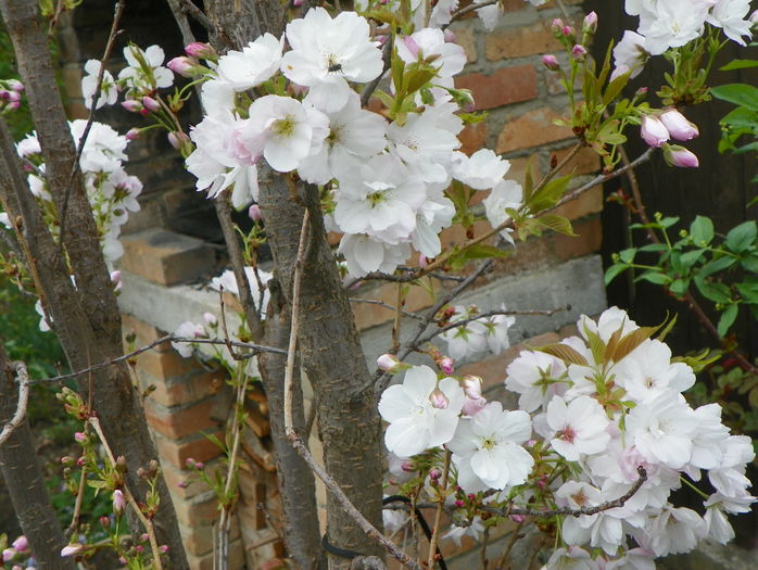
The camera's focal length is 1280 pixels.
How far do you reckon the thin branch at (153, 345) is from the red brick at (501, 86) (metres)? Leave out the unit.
0.83
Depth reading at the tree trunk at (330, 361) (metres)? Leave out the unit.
1.31
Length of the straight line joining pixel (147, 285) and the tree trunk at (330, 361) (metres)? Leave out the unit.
1.03
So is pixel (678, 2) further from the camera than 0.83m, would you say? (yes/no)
yes
